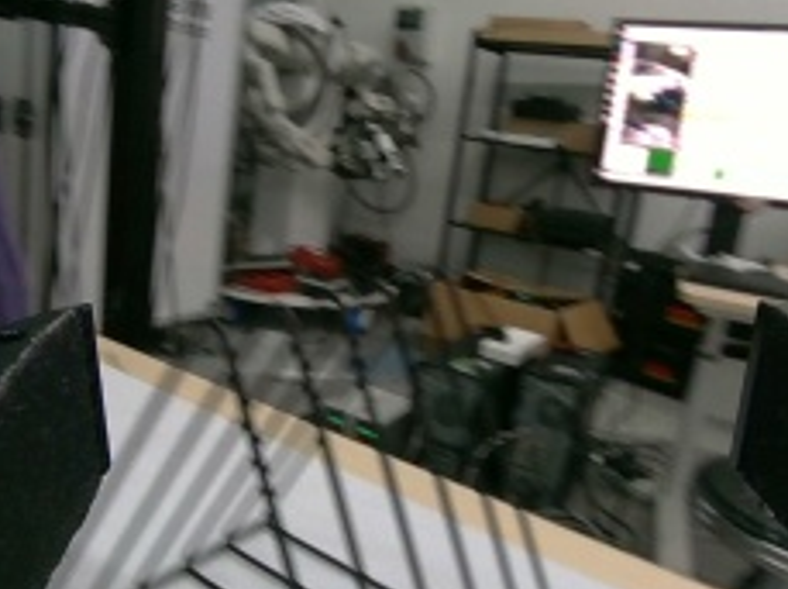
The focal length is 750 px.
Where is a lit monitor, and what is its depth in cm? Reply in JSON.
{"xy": [782, 91], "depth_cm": 150.7}
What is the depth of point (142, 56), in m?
1.351
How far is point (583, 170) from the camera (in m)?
3.192
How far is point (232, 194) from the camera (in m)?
3.221
